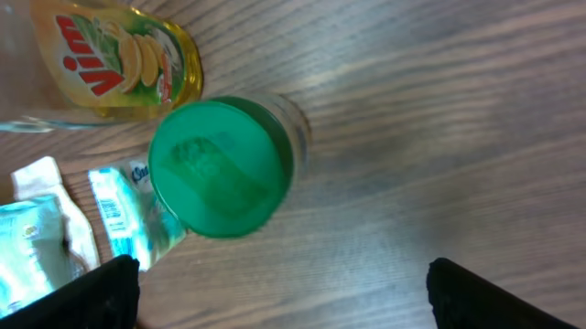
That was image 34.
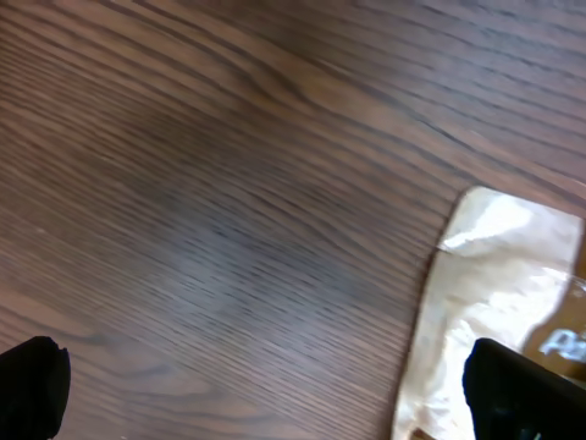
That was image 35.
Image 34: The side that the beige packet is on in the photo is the left.
